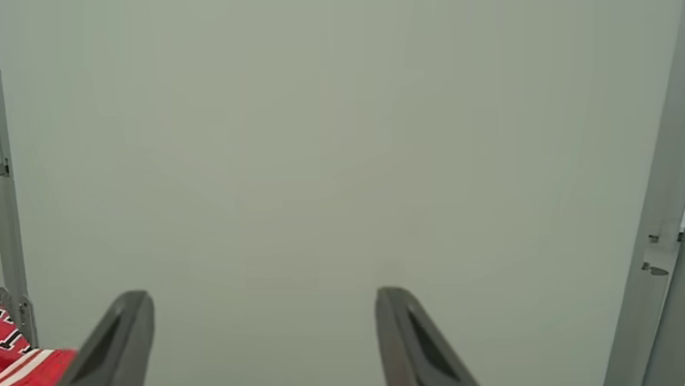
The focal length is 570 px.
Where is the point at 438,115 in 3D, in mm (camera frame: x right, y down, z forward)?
(94, -76, 605)

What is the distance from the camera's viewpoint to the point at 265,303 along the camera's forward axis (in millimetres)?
716

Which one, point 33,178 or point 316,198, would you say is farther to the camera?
point 33,178

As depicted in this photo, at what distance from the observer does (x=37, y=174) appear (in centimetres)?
83.4

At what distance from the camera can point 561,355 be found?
598 mm

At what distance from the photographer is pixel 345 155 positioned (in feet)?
2.117

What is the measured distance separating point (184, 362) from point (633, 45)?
652 mm

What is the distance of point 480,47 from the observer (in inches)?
22.91

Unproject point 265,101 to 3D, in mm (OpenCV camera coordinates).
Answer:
(-90, -106, 670)

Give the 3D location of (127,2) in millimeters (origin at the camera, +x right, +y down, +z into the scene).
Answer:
(-273, -244, 717)

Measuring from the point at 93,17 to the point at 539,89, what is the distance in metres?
0.556

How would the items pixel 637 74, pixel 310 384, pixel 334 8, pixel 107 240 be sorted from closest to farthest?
pixel 637 74
pixel 334 8
pixel 310 384
pixel 107 240

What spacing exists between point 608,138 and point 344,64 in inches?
10.26

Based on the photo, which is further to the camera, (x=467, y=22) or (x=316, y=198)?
(x=316, y=198)

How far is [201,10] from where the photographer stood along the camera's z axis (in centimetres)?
68.2

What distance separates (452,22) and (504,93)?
8.4 cm

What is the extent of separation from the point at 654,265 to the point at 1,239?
0.903m

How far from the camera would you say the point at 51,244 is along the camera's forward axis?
2.800ft

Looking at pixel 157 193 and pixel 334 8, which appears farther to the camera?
pixel 157 193

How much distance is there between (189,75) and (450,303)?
0.411 meters

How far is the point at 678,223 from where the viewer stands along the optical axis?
21.68 inches

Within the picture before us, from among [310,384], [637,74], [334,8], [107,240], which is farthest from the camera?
[107,240]

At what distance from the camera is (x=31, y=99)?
31.83 inches
